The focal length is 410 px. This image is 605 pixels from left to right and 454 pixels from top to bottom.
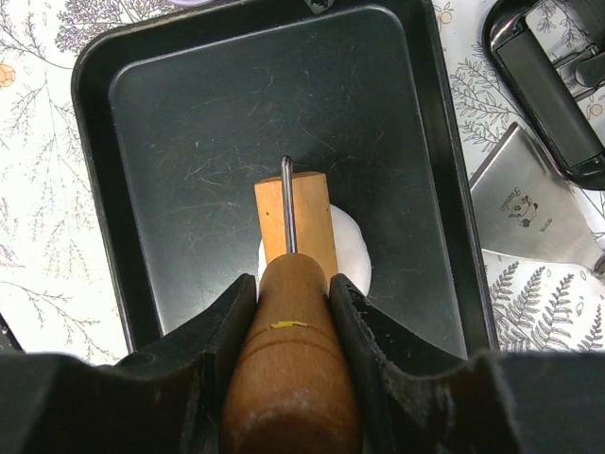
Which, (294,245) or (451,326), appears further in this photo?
(451,326)

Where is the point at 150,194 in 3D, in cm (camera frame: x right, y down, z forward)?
(-11.0, -2.4, 29.3)

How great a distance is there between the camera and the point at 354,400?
0.077m

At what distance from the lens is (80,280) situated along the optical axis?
299 millimetres

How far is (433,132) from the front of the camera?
0.892ft

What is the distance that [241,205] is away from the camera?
28.9 centimetres

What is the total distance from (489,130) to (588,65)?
6.4 centimetres

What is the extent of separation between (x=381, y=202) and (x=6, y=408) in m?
0.266

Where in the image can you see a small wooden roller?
[297, 220]

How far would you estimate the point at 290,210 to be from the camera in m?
0.192

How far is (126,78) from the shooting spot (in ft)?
0.954

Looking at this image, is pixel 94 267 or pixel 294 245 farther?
pixel 94 267

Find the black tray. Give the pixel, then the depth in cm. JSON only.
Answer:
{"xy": [203, 142], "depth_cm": 28.9}

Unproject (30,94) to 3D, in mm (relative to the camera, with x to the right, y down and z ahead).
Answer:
(-200, -98, 295)

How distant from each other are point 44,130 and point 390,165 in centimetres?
25.2

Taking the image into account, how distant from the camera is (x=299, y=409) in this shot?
0.235ft

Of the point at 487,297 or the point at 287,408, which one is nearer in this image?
the point at 287,408

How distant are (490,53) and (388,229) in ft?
0.424

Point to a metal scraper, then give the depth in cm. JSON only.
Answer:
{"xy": [533, 213], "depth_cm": 27.4}

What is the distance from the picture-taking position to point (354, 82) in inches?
11.07
